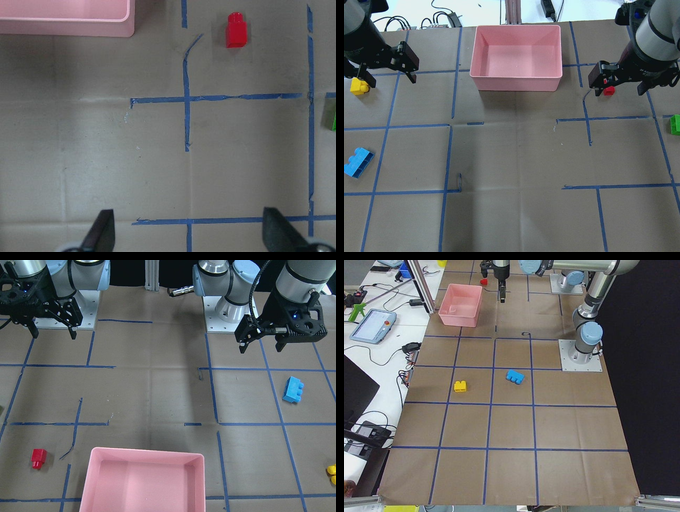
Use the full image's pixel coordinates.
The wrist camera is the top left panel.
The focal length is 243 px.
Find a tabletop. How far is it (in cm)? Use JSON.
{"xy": [158, 172], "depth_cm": 47.8}
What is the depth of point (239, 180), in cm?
47.7
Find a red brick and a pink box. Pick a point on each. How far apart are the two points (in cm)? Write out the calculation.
Red brick: at (236, 29), depth ≈ 43.3 cm
Pink box: at (63, 28), depth ≈ 40.8 cm
Difference across the image ≈ 29.9 cm
Depth difference = 43.3 − 40.8 = 2.5 cm
Total distance = √(difference across the image² + depth difference²) = √(29.9² + 2.5²) = 30.0 cm
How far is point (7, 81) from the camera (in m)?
0.475
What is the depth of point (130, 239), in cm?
48.5
